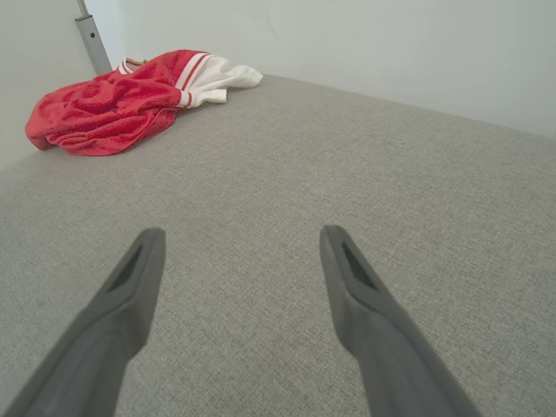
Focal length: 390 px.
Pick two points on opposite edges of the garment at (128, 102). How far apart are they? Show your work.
Actual size ≈ 25.2 cm
Edges: (35, 144), (226, 59)
Size in the image = √((226 - 35)² + (144 - 59)²) = 209 px
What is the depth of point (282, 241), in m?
0.262
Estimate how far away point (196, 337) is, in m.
0.222
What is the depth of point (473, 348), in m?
0.186
